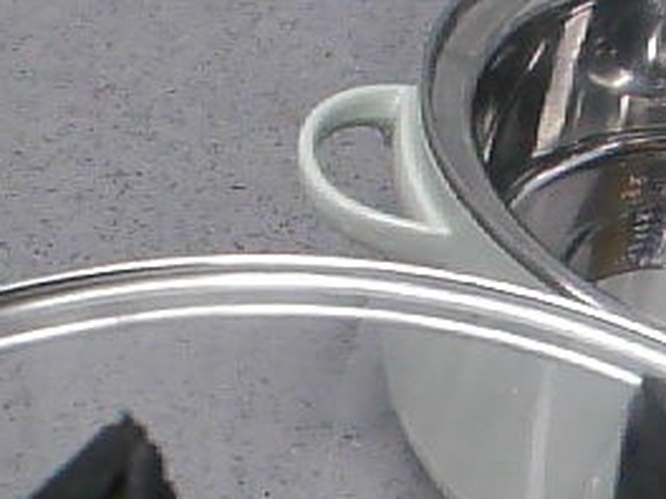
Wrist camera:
Tell me which of the point at column 379, row 39 and the point at column 614, row 127 sits nearer to the lens.

In the depth comparison of the point at column 379, row 39 and the point at column 614, row 127, the closer one is the point at column 614, row 127.

Tell me which of the point at column 596, row 36 and the point at column 266, row 202 sits nearer to the lens.

In the depth comparison of the point at column 596, row 36 and the point at column 266, row 202, the closer one is the point at column 596, row 36.

Tell me which of the point at column 251, row 281 and the point at column 480, row 97 sits nearer to the lens.

In the depth comparison of the point at column 251, row 281 and the point at column 480, row 97, the closer one is the point at column 251, row 281.

Estimate the real-world distance between the point at column 596, row 36 and the point at column 251, row 281. I need it in mm. Roughly is fine.

A string stretched from the point at column 596, row 36 to the point at column 251, row 281 would measure 271 millimetres.

Find the distance between the point at column 558, row 56 and the camera. I need it in mm. Roughly is fine.

Measured from the camera, the point at column 558, row 56 is 427 millimetres away.

